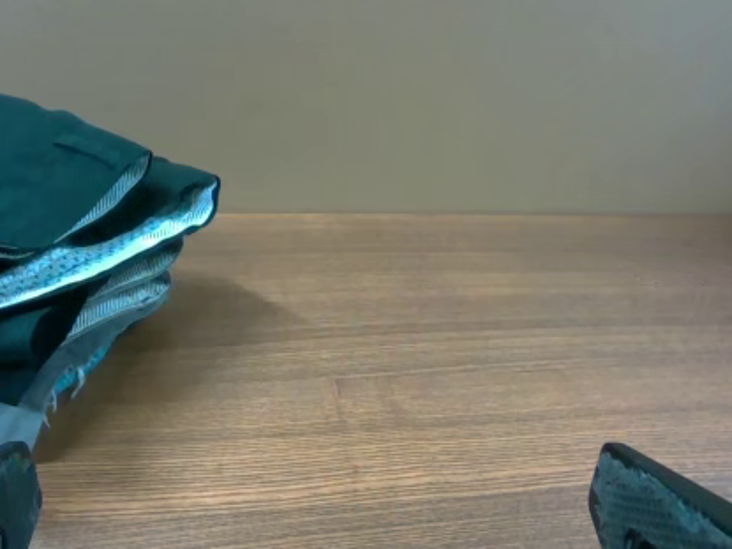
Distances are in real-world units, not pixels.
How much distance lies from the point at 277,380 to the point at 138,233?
131 millimetres

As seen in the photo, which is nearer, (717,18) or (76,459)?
(76,459)

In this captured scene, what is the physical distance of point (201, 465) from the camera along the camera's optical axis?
31.2cm

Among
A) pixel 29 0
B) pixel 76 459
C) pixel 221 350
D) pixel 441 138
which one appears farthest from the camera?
pixel 441 138

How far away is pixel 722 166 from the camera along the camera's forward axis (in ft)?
2.383

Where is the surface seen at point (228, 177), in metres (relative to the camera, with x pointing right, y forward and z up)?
(-0.145, 0.591, 0.102)

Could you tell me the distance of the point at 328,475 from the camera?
0.318 m

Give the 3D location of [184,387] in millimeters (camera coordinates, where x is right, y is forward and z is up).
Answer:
(-118, 364, -73)

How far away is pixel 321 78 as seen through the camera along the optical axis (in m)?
0.562

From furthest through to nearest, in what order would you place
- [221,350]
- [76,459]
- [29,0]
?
1. [29,0]
2. [221,350]
3. [76,459]

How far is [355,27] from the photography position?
54.5 centimetres

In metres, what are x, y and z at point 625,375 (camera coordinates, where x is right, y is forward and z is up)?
(0.189, 0.436, -0.074)

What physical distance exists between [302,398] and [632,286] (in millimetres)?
356

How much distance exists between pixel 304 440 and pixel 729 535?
0.288m

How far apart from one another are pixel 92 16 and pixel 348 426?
0.420 m

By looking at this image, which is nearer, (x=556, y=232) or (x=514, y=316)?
(x=514, y=316)

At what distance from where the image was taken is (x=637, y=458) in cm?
8.9

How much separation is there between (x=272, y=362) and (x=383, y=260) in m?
0.190

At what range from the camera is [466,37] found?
1.885ft

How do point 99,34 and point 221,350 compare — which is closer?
point 221,350

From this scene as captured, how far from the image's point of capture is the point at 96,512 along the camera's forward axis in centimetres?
27.6

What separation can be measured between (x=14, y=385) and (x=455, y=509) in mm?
230

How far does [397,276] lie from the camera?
20.70 inches
